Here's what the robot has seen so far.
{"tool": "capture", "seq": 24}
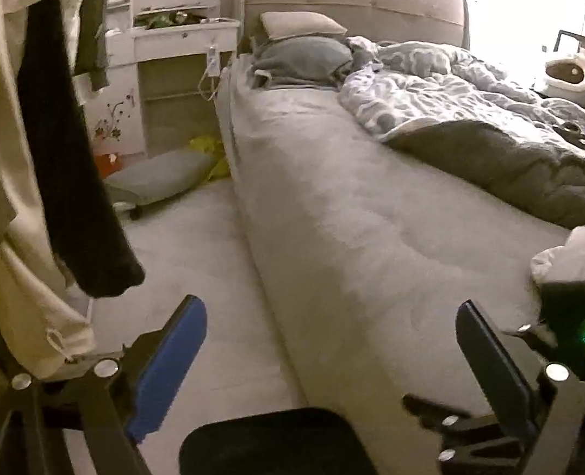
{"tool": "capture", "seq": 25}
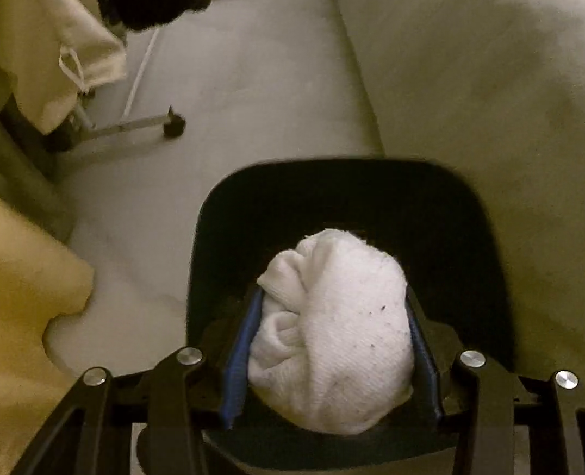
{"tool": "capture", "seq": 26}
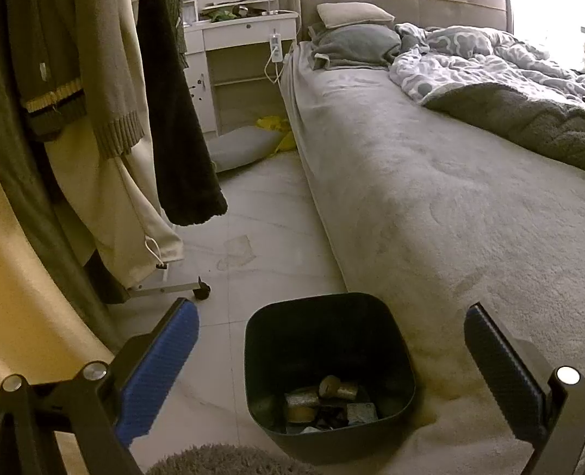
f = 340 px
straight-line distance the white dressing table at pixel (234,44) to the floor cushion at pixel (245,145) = 1.8ft
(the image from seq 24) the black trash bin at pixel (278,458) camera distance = 1.1ft
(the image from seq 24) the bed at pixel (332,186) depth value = 1.7ft
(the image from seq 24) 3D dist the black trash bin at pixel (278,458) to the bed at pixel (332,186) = 1.3ft
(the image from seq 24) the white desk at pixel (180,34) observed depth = 4.0ft
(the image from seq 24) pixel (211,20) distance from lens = 4.3ft
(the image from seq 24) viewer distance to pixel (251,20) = 4.4ft
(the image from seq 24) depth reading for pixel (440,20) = 5.2ft
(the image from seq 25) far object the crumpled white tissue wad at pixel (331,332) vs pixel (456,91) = pixel (456,91)
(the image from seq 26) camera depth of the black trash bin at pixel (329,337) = 1.9ft
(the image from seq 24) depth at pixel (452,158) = 1.8ft
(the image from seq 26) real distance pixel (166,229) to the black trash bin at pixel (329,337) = 1.2ft
